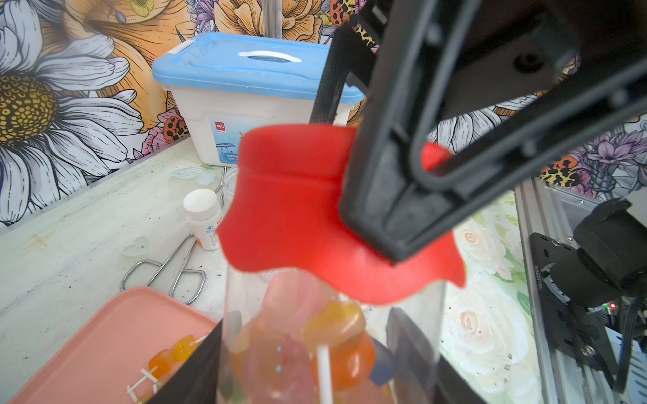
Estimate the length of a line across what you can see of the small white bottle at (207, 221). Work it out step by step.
Actual size ≈ 8.8 cm
Endpoints: (196, 190), (217, 248)
Size in pixels = √((217 − 196)² + (248 − 190)²) = 62 px
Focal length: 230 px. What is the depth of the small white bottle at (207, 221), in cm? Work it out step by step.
Depth = focal length × actual size ÷ size in pixels = 230 × 8.8 ÷ 62 = 32.6 cm
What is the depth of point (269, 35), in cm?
68.3
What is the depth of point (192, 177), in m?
0.451
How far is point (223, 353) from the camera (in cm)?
6.6
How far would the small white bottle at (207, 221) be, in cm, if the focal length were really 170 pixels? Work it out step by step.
Depth = focal length × actual size ÷ size in pixels = 170 × 8.8 ÷ 62 = 24.1 cm
